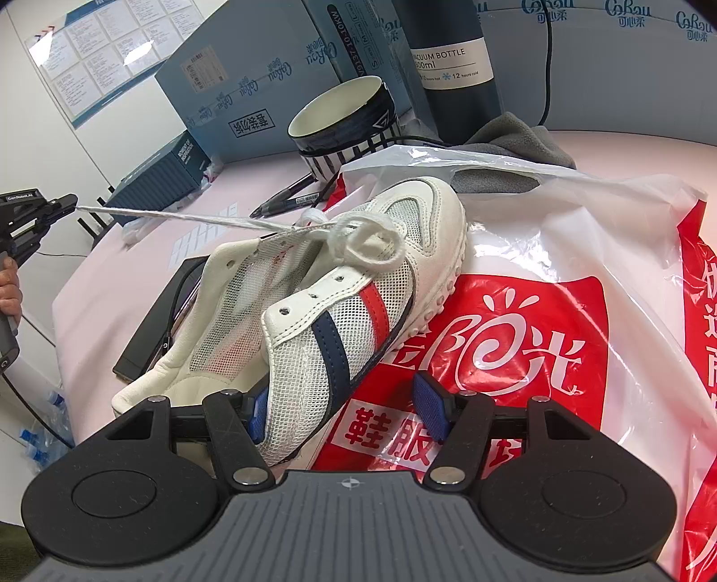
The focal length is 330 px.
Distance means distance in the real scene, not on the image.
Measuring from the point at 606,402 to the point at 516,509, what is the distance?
115 mm

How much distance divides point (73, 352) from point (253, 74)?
51.7 cm

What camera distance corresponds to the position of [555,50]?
0.21 meters

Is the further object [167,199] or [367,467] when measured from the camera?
[167,199]

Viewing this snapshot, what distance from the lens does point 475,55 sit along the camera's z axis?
7.87 inches

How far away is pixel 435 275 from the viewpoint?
164 mm

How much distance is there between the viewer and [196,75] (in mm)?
472

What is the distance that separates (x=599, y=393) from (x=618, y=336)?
32 mm

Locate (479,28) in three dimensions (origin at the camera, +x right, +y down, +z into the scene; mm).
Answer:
(109, -221, 189)

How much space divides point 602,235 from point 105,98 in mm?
2291

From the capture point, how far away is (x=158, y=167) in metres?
0.52

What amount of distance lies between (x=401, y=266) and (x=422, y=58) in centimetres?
20.2

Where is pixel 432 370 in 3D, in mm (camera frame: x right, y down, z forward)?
(45, 37, 168)

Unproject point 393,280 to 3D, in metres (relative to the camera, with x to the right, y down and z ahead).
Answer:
(0.020, -0.008, 0.141)

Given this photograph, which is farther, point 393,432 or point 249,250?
point 393,432

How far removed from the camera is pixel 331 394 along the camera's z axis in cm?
11.1

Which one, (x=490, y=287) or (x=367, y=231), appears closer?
(x=367, y=231)

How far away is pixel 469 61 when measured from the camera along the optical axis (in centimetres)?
20.3

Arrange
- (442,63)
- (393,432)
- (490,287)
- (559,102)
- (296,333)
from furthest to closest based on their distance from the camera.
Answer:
(559,102) → (442,63) → (490,287) → (393,432) → (296,333)

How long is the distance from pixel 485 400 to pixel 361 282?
0.218ft

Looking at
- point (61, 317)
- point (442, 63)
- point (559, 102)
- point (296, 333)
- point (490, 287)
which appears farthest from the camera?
point (61, 317)

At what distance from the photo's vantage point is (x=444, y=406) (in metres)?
0.09

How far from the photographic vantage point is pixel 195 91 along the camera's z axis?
0.51 m
